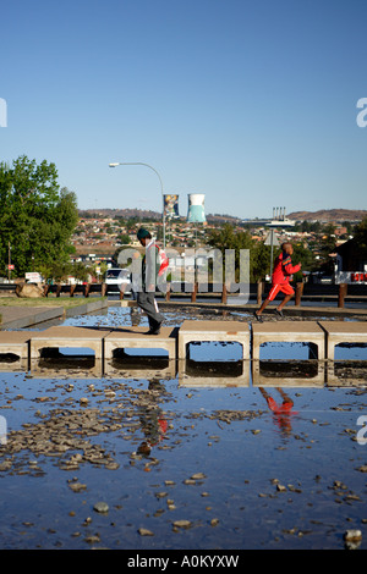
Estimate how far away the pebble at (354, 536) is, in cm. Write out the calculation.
Edge pixels: (343, 536), (362, 536)
Real size ≈ 12.3 cm
Size in pixels = 362 - 343 = 19 px
Focal length ≈ 700 px
Distance from the camera = focal length × real size / size in pixels = 700 × 12.3 / 19 = 453.2 cm
